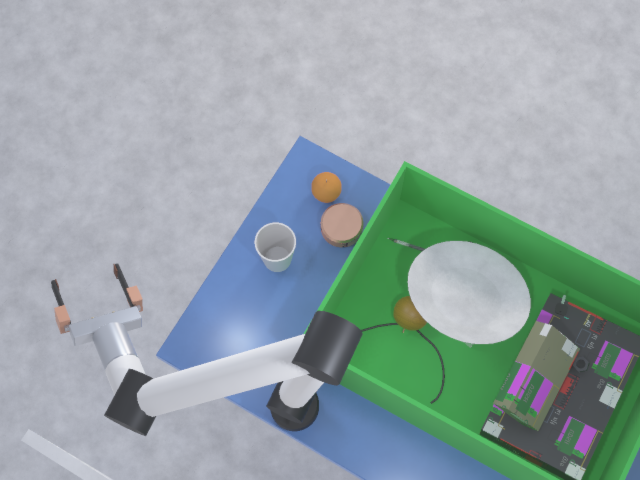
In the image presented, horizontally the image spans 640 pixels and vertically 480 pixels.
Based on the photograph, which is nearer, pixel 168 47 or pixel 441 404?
pixel 441 404

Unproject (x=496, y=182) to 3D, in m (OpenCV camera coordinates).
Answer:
(0.507, -0.165, 2.969)

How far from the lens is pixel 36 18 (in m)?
3.15

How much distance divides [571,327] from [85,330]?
90.8cm

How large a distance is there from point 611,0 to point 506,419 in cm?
174.6

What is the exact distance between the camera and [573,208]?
2.94 metres

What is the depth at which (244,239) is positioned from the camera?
2.08 metres

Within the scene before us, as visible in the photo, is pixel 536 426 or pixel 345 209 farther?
pixel 345 209

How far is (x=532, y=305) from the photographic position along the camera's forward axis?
2027 millimetres

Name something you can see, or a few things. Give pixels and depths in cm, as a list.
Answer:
- plate (469, 292): 192.0 cm
- box (536, 375): 183.7 cm

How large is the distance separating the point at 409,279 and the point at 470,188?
3.698ft

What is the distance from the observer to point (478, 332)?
1.86 metres

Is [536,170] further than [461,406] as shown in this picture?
Yes

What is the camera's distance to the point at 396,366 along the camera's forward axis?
198.6cm

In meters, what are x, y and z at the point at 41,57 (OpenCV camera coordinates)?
(-0.836, -0.548, 3.105)

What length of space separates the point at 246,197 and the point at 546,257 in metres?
1.18

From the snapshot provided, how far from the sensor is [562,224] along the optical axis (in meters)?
2.93

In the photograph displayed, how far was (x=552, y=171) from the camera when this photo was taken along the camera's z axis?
2.98m
